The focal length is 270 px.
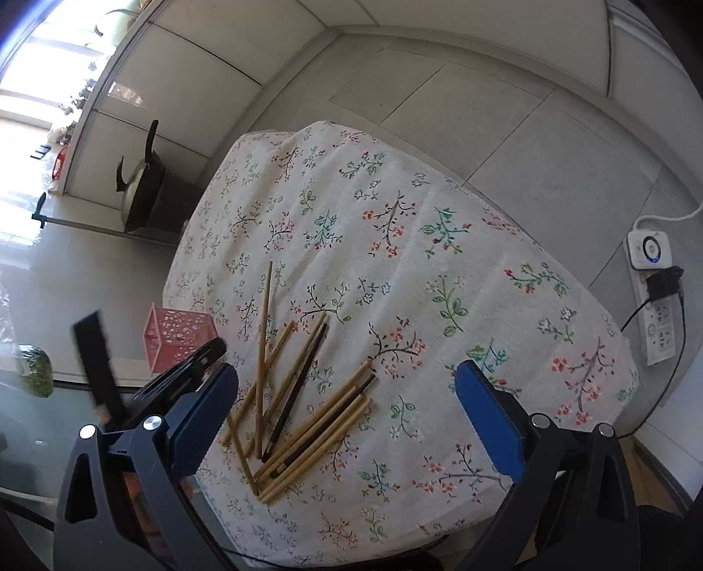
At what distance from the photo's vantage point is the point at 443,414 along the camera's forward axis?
17.8cm

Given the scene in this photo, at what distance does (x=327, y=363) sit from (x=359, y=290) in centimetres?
7.6

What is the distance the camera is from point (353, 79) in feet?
2.320

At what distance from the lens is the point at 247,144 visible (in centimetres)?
42.4

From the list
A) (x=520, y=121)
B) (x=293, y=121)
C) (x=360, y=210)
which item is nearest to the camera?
(x=360, y=210)

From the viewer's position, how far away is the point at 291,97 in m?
0.901

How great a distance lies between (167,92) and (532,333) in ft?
4.203

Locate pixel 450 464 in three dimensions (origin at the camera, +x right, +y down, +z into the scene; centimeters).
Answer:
(7.9, 13.4, 16.5)

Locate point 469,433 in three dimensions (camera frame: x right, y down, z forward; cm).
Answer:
(9.0, 10.5, 16.4)

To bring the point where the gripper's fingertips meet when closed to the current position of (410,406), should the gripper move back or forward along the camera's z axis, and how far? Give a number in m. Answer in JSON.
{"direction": "forward", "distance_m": 0.067}

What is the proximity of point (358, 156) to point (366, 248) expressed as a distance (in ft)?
0.357

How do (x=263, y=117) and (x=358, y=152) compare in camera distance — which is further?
(x=263, y=117)

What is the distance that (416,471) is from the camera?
0.179 m

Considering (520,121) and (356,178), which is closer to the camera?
(356,178)

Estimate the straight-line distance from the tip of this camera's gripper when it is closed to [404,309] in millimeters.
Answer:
96

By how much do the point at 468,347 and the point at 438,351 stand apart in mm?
24

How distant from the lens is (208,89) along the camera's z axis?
772 mm

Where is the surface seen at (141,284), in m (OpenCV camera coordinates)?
(-0.768, -0.021, 0.797)

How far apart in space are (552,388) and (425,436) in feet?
0.335

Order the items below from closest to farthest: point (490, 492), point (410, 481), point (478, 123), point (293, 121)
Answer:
point (490, 492) < point (410, 481) < point (478, 123) < point (293, 121)

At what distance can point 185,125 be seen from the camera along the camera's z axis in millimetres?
837

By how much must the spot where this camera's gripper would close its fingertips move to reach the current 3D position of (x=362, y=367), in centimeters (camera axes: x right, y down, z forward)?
(1.2, 3.0, 9.8)

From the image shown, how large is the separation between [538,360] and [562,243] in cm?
33.0

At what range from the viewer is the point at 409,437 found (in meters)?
0.189

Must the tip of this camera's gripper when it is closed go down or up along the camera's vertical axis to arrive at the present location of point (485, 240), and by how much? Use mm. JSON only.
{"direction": "up", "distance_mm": 74}

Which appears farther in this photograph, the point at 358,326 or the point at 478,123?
the point at 478,123

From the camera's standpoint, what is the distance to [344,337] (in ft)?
0.792
